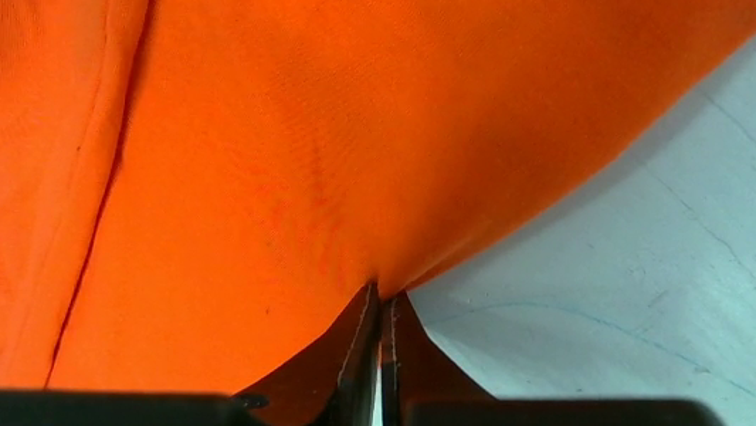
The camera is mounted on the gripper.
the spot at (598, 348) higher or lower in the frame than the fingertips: Lower.
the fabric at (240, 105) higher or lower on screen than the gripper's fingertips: Higher.
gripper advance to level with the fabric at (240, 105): 3.5cm.
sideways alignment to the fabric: 3.7cm to the left.
